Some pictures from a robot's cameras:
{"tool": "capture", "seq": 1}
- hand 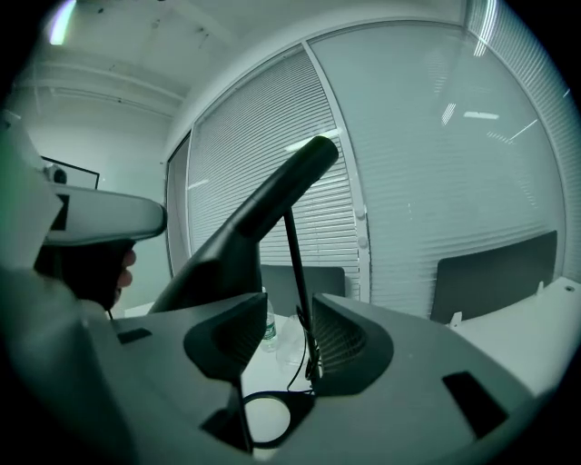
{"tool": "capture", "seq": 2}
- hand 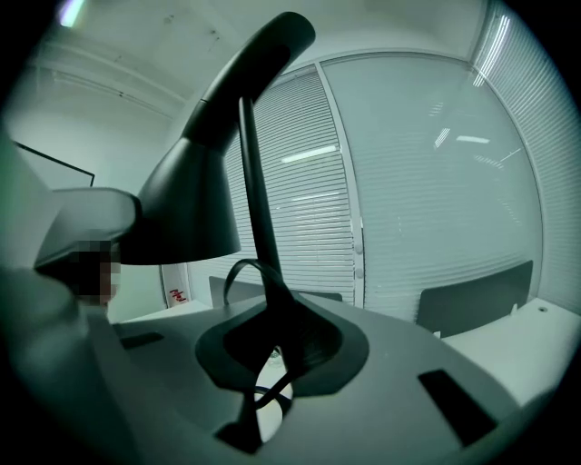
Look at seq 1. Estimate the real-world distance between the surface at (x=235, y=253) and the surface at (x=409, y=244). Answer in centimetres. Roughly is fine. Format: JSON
{"answer_cm": 50}

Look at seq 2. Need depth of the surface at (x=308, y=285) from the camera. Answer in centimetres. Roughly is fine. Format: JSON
{"answer_cm": 58}

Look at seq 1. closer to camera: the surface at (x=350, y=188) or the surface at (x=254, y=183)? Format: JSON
{"answer": "surface at (x=350, y=188)"}

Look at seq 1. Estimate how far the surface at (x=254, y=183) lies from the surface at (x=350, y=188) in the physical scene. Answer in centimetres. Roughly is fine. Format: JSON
{"answer_cm": 46}

